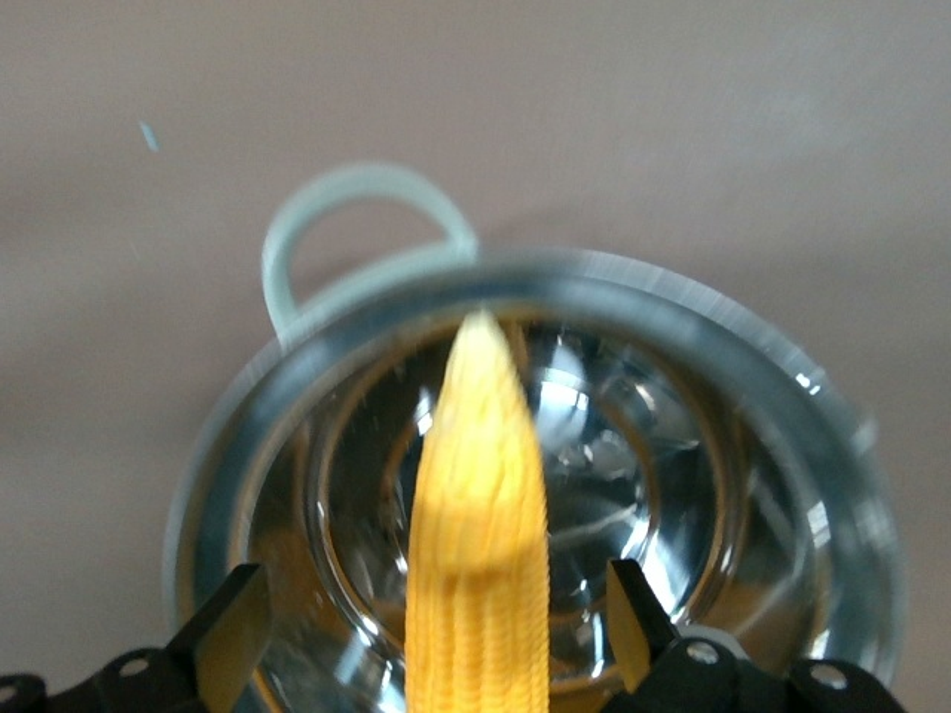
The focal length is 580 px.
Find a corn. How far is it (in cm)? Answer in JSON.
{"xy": [477, 590], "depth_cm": 17.8}
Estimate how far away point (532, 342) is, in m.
0.275
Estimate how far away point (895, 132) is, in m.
0.274
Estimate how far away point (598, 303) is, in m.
0.170
